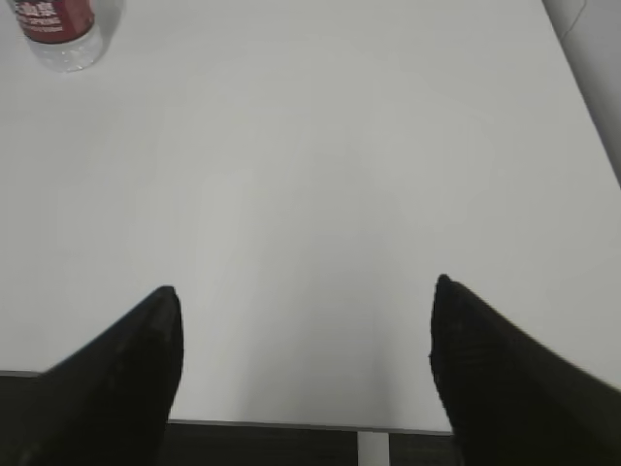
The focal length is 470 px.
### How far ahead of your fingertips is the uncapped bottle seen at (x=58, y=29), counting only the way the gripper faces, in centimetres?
The uncapped bottle seen at (x=58, y=29): 36.4 centimetres.

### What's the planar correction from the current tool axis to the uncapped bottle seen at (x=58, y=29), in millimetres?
Go 215 millimetres to the left and 47 millimetres up.

